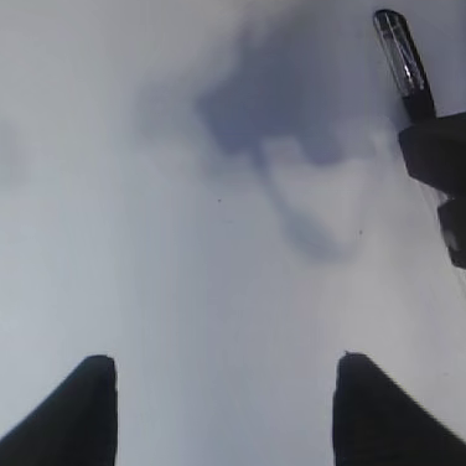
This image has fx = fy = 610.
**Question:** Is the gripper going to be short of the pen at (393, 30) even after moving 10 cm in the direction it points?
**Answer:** Yep

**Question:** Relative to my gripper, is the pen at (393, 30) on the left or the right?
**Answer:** Right

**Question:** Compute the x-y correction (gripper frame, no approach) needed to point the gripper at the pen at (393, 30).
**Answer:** 7.4 cm to the right, then 6.2 cm up

